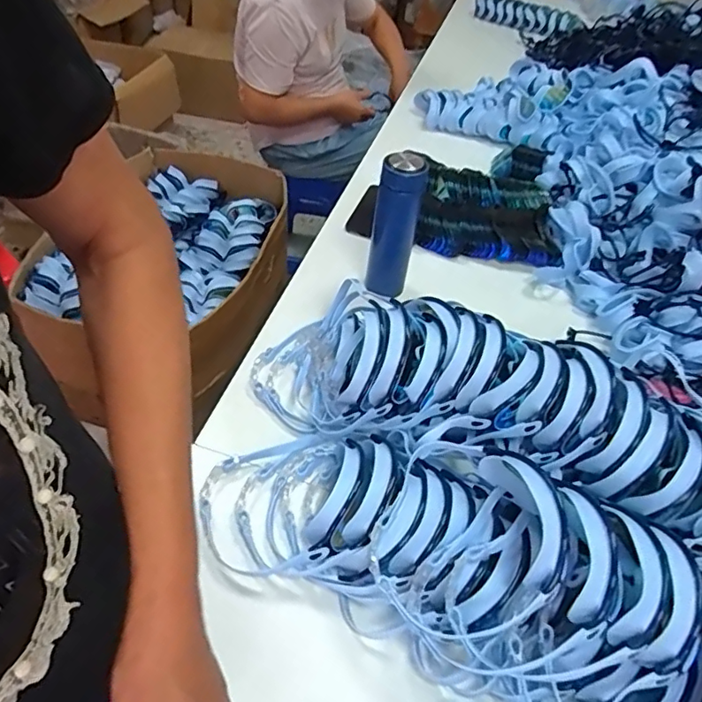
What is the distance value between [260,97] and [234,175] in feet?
1.624

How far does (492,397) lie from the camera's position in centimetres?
64.8

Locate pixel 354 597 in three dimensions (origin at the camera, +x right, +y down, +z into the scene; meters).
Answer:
(0.003, 0.244, 0.575)

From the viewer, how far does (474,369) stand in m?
0.683

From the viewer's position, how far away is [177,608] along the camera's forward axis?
0.365 m

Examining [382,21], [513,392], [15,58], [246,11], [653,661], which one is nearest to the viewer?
[15,58]

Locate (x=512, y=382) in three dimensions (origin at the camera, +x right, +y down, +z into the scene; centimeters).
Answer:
(18.5, 3.5, 66.2)

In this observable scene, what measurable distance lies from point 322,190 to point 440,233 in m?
0.844

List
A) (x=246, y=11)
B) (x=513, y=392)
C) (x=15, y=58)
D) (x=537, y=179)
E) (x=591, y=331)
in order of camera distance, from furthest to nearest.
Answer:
(x=246, y=11) > (x=537, y=179) > (x=591, y=331) > (x=513, y=392) > (x=15, y=58)

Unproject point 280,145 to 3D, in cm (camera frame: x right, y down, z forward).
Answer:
(-21.5, -62.7, 166.4)

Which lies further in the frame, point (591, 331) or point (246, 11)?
point (246, 11)

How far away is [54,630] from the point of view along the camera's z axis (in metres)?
0.322

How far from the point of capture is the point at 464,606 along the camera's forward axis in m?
0.550

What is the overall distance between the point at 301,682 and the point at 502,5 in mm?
2197

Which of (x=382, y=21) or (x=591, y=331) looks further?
(x=382, y=21)

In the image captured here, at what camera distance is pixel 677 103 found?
121.6 centimetres

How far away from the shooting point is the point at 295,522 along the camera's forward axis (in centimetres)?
63.9

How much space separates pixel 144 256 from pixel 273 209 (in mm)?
852

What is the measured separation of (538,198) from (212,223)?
65.1 centimetres

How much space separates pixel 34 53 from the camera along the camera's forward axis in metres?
0.254

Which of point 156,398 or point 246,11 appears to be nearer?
point 156,398

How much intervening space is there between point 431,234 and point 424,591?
64.2cm

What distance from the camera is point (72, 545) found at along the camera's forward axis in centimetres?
33.7
